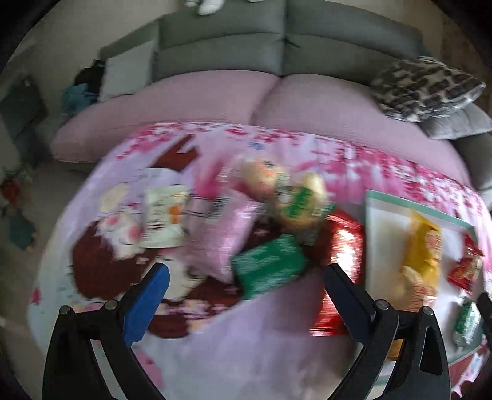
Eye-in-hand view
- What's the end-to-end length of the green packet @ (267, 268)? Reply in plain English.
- Estimated 7.2 centimetres.
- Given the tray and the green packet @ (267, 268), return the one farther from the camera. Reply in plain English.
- The tray, it's more distant.
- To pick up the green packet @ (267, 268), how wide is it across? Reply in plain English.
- Looks like 4.6 centimetres.
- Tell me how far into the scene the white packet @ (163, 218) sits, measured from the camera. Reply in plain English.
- It's 22.1 centimetres away.
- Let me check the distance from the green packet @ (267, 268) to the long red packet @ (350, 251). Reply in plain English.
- Estimated: 8.6 centimetres.
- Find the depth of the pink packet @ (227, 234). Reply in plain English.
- 18.8 centimetres or so.
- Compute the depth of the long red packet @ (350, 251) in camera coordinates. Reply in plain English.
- About 16.5 centimetres from the camera.
